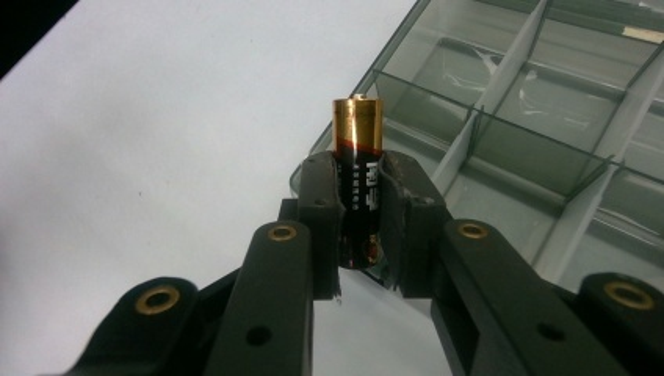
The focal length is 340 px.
<question>Let me check the distance from pixel (196, 271) to pixel (277, 168). Give it in cm. Just the number.</question>
<answer>7.1</answer>
<question>please estimate depth for pixel (196, 271)
Give it in cm. Just the number.</question>
<answer>18.3</answer>
<question>Which of the battery at (359, 148) or the desk at (155, 118) is the shorter distance from the camera?</question>
<answer>battery</answer>
